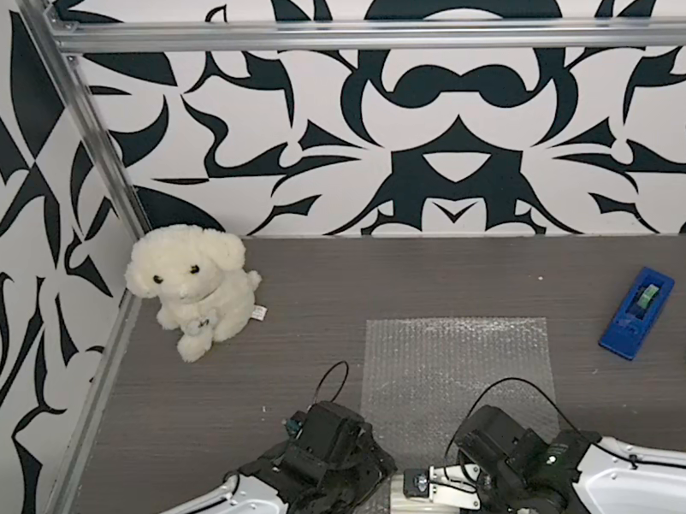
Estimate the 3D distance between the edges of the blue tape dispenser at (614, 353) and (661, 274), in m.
0.16
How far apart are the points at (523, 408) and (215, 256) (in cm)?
51.7
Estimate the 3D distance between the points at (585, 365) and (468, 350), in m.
0.19
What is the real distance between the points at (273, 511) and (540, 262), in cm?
80.7
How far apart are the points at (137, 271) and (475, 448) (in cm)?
56.7
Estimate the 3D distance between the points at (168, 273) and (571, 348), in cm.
63.6
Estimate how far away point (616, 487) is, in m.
0.58
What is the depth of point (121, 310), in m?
1.19
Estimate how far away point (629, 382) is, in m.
1.04
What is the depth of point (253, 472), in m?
0.65
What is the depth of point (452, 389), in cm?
102.0
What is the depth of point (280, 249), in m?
1.24
